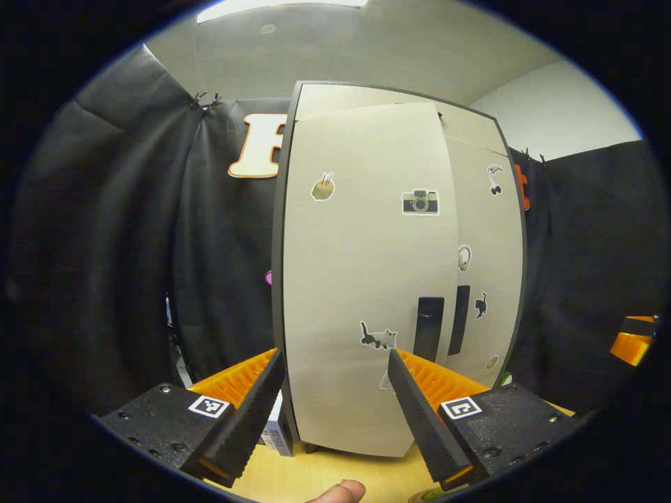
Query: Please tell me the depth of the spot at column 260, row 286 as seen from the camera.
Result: 68.2 centimetres
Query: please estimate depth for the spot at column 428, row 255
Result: 27.1 centimetres
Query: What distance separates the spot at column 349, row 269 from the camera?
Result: 30.2 centimetres
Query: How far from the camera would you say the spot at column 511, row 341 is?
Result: 33.7 centimetres
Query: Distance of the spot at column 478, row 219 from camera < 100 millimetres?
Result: no
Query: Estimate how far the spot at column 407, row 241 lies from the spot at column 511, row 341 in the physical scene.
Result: 38.1 centimetres
